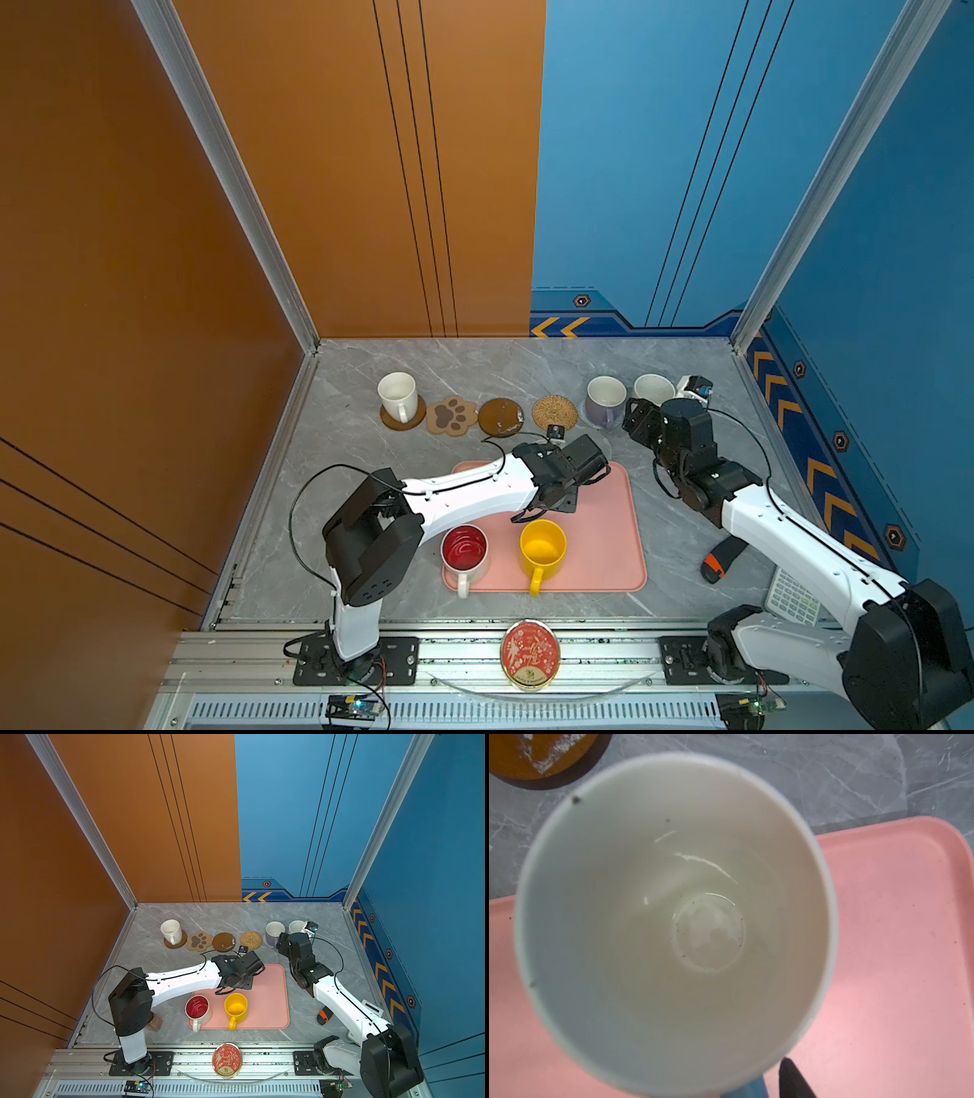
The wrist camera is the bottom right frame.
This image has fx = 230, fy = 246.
Input: How far ahead of your fingertips is the matte pink tray near <914, 988>, counting only the way the gripper faces? Give it in cm.
Output: approximately 7.2 cm
Input: lateral offset of the matte pink tray near <914, 988> from the end effector's fingertips. Give it in cm.
Output: 13.2 cm to the right
